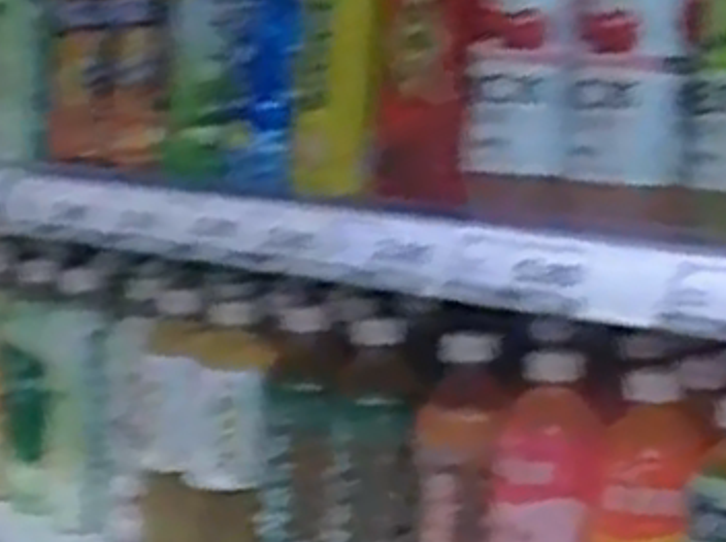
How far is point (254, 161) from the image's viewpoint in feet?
2.978

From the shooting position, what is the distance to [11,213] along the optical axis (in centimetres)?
104.0

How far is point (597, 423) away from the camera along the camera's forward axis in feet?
2.802

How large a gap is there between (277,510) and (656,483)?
29.7cm

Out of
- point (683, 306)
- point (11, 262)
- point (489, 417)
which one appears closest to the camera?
point (683, 306)

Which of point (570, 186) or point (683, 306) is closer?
point (683, 306)

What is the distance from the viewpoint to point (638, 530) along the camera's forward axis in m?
0.815

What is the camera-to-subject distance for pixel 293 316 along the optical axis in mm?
1017

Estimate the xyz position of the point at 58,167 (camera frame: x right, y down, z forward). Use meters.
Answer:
(-0.215, -0.072, 1.031)

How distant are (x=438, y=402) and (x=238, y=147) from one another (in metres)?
0.209

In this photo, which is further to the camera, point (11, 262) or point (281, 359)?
point (11, 262)

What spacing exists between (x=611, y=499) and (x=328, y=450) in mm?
214

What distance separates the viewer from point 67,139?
3.487 ft

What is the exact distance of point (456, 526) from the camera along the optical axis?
91.2 cm

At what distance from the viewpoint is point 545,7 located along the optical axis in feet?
2.547

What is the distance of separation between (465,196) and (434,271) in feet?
0.168

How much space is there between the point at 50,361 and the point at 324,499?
0.308 m

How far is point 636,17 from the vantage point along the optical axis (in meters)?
0.746

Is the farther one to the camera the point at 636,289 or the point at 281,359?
the point at 281,359

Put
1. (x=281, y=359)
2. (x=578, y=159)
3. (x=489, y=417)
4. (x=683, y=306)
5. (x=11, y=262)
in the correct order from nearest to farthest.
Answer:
(x=683, y=306) < (x=578, y=159) < (x=489, y=417) < (x=281, y=359) < (x=11, y=262)

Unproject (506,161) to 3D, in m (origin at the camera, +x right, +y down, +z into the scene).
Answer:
(0.079, -0.060, 0.802)

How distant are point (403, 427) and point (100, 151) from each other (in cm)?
30.0

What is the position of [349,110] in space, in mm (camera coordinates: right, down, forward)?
(-8, -94, 862)
